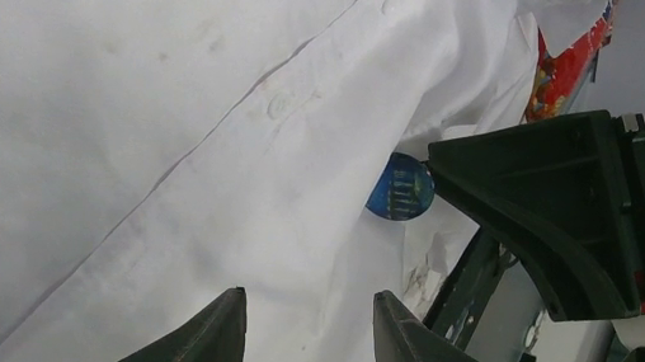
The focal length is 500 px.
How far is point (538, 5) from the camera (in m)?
0.32
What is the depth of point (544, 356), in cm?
114.4
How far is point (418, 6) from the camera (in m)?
0.23
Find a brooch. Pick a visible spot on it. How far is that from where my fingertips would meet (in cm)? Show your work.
Where the fingertips would meet: at (308, 300), depth ~ 14.9 cm
Brooch: at (399, 187), depth ~ 27.1 cm
Ahead = object depth - fingertip depth = 27.1 - 14.9 = 12.2 cm
Right of the fingertips ~ 4.4 cm
Down from the fingertips ~ -4.6 cm
Total distance = sqrt(ahead**2 + right**2 + down**2) = sqrt(12.2**2 + 4.4**2 + (-4.6)**2) = 13.8 cm
